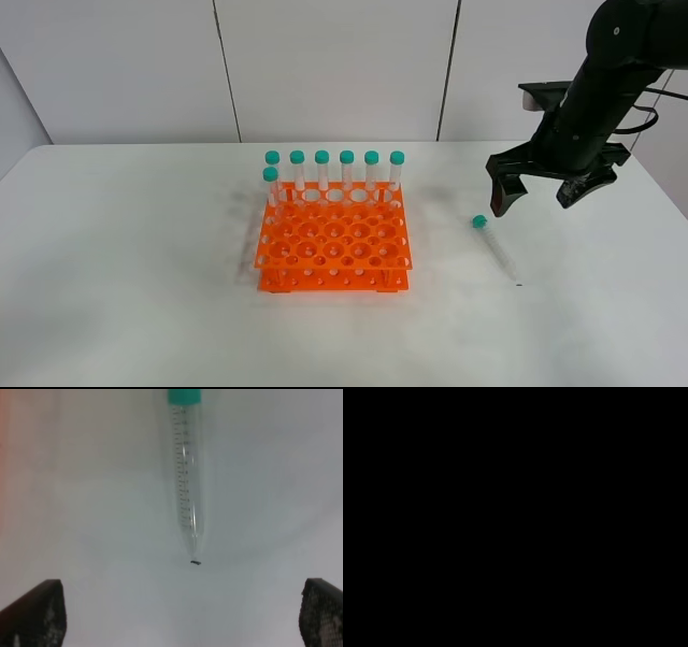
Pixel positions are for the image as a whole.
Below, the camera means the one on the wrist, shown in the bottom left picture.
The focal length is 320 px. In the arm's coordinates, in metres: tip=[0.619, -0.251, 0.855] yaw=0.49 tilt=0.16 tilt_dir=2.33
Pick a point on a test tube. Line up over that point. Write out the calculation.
Test tube: pixel (187, 470)
Going straight down, the gripper lands at: (183, 520)
Gap right in the image: about 0.003 m
Gap up in the image: about 0.037 m
Image right, in the arm's axes = (cos(yaw), sin(yaw)) = (cos(0.49), sin(0.49)) = (0.882, 0.471)
Image up, in the arm's axes = (-sin(yaw), cos(yaw)) = (-0.471, 0.882)
Move = gap right * image right + gap up * image up = 0.003 * (0.882, 0.471) + 0.037 * (-0.471, 0.882) = (-0.015, 0.034) m
Goal = tip + move = (0.619, -0.251) + (-0.015, 0.034) = (0.604, -0.217) m
Distance to move = sqrt((-0.015)^2 + 0.034^2) = 0.037 m
Lined up before moving (within 0.02 m)? 0.037 >= 0.02, so no
